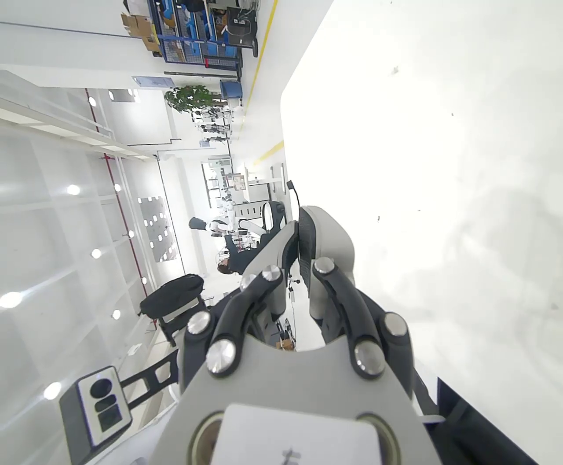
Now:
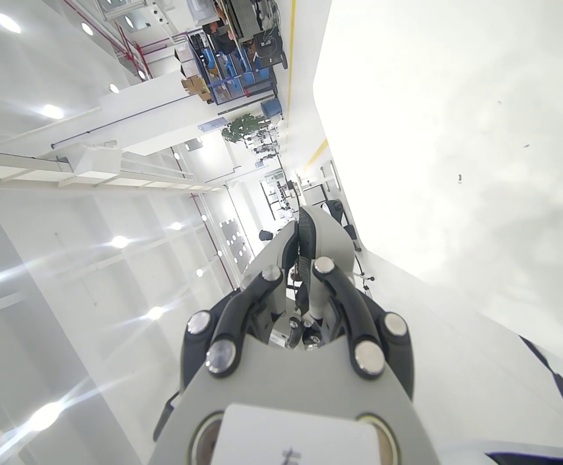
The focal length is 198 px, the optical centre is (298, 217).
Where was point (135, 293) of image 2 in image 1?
out of view
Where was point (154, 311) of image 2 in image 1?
[9, 297]
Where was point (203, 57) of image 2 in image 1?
[159, 1]
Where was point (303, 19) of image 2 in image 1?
[283, 18]
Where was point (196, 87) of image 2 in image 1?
[142, 31]
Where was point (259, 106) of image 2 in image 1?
[218, 82]
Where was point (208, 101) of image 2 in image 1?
[155, 53]
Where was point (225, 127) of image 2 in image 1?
[170, 91]
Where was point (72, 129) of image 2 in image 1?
out of view
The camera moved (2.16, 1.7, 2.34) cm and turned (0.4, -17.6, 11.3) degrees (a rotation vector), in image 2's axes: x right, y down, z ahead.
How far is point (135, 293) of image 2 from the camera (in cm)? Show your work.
Match in image 1: out of view, so can't triangulate
Depth by eye ≈ 446.5 cm
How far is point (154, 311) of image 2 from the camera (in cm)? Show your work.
Match in image 1: (9, 297)
Lens distortion: too large to triangulate
Depth by eye ≈ 463.4 cm
